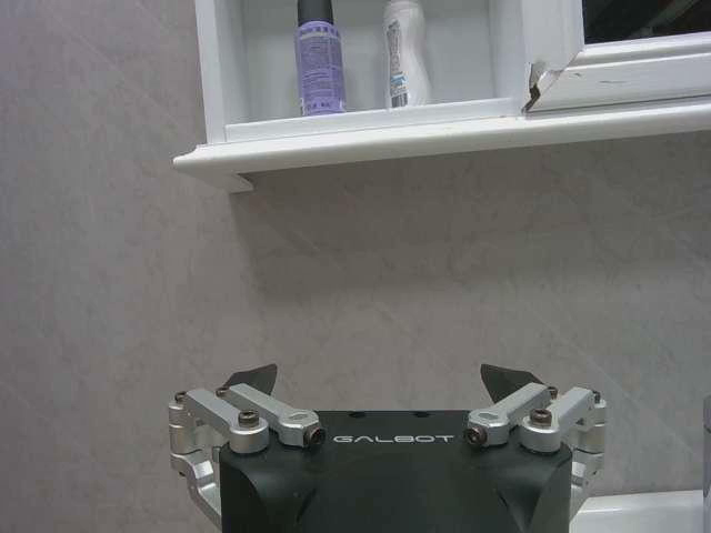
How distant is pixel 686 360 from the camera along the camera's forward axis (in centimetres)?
47.3

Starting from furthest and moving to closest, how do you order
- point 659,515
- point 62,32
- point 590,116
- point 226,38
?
point 62,32, point 659,515, point 226,38, point 590,116

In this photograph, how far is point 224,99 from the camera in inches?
15.42

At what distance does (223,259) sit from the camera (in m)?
0.495

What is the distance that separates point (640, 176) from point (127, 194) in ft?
1.879

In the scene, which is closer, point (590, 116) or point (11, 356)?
point (590, 116)

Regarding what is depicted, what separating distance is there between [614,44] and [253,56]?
35.2cm

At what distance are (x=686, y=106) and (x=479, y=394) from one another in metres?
0.330

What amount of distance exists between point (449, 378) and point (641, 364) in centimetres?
21.0

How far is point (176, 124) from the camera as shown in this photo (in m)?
0.495

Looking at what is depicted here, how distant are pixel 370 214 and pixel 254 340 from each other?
0.631 feet

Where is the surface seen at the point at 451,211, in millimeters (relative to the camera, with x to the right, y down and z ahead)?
(104, -66, 480)

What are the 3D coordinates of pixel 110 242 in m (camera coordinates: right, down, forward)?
(-0.286, -0.034, 0.502)

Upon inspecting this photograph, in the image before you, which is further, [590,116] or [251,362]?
[251,362]

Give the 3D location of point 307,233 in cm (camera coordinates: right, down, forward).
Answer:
(-5.6, -4.2, 48.9)

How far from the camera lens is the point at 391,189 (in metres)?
0.483

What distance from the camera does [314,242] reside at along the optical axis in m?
0.489

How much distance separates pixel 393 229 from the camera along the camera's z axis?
1.587 feet

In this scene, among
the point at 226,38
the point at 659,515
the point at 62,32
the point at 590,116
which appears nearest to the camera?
the point at 590,116

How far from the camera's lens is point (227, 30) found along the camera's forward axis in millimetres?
415

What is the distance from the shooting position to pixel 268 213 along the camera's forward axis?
0.491 m

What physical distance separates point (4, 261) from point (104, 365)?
172 mm
